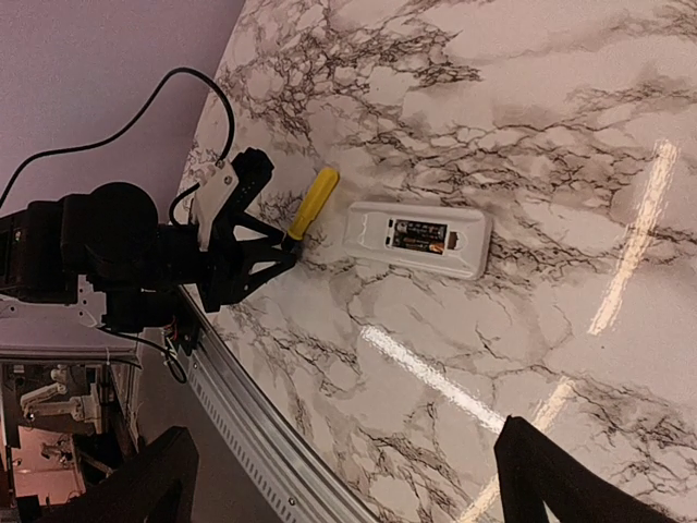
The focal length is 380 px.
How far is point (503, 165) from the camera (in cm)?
24.8
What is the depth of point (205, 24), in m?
0.626
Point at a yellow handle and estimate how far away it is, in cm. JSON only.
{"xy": [328, 179], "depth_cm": 36.0}
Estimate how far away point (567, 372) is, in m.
0.203
